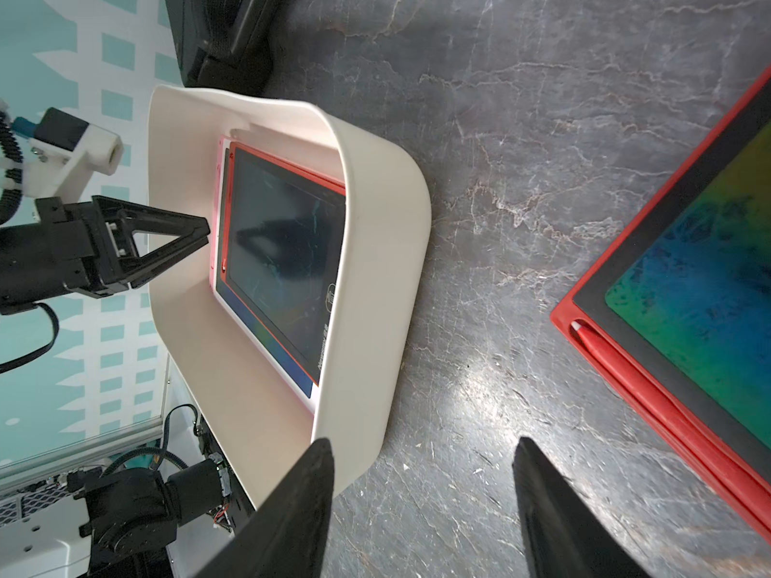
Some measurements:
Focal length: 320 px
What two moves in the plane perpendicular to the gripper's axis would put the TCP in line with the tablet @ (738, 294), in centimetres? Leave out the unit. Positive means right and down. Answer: (+11.7, -3.0)
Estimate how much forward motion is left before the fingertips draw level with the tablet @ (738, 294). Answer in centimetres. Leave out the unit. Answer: 4.5
